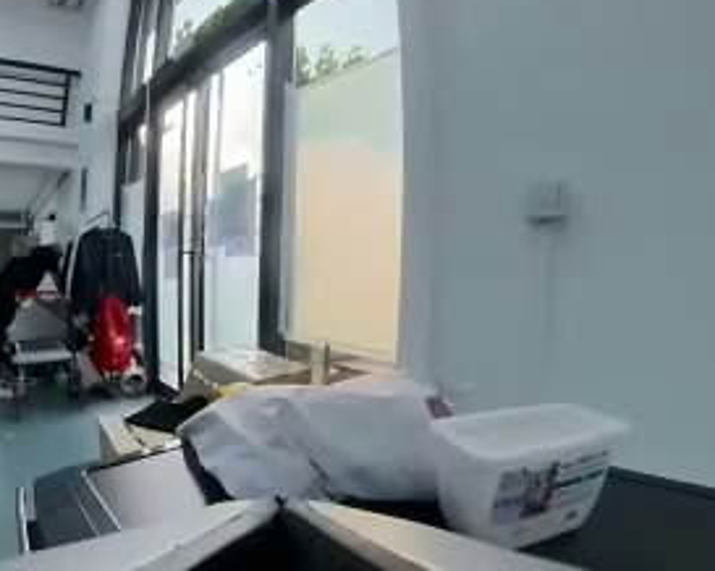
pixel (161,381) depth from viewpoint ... 2.848m
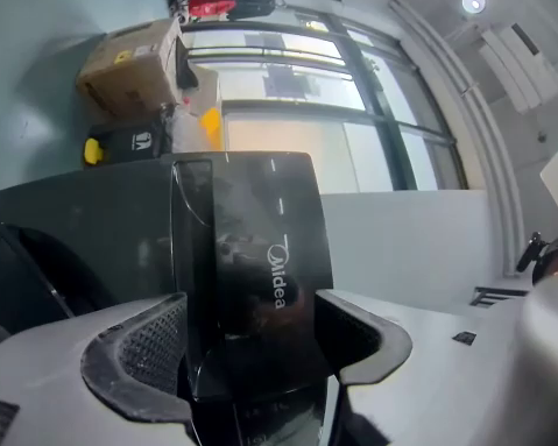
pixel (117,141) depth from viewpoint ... 0.564m
